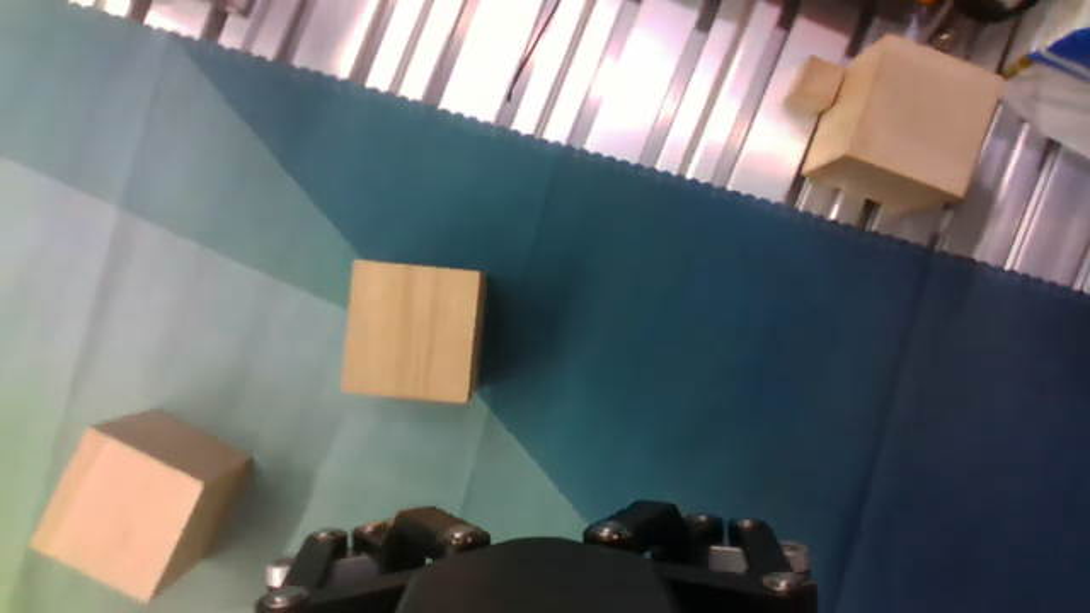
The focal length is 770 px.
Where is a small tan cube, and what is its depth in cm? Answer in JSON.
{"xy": [903, 126], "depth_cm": 34.7}
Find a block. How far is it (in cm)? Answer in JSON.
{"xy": [145, 494], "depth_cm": 34.3}
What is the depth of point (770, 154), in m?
0.406
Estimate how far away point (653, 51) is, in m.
0.406
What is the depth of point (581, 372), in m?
0.403
